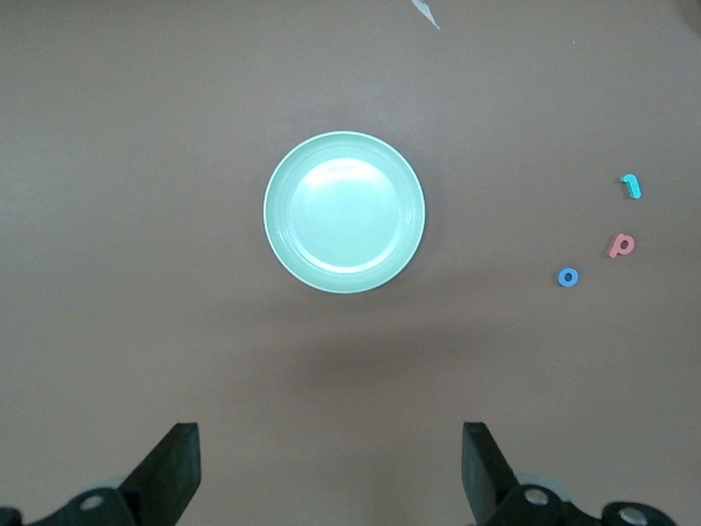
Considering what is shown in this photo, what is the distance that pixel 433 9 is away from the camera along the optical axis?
528mm

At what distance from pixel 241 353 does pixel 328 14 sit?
444mm

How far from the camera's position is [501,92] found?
53.9 centimetres

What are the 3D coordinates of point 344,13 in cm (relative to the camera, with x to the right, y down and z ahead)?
(-0.7, -30.0, 53.3)

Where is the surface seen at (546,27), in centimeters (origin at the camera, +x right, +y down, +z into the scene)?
(23.4, -28.2, 52.5)

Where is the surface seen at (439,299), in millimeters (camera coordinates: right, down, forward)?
(116, 48, 581)

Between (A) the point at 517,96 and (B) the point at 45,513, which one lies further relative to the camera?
(B) the point at 45,513

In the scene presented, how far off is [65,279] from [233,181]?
0.872ft

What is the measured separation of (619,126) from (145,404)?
722 millimetres

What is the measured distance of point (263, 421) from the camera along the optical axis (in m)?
0.619

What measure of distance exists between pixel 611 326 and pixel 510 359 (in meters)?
0.139

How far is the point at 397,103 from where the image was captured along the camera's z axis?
54.7 cm

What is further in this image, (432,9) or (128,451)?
(128,451)

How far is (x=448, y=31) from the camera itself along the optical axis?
53.1 centimetres

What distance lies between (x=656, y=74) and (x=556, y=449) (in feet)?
1.640

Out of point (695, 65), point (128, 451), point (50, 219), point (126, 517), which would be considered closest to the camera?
point (126, 517)

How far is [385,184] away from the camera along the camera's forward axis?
556 millimetres

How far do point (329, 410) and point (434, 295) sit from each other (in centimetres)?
21.3

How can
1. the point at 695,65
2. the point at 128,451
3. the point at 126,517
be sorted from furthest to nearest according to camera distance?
the point at 128,451 > the point at 695,65 > the point at 126,517

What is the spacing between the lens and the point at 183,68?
0.552 m

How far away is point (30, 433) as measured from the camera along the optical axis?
0.637 m

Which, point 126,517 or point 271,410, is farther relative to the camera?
point 271,410

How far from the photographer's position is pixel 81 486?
645mm
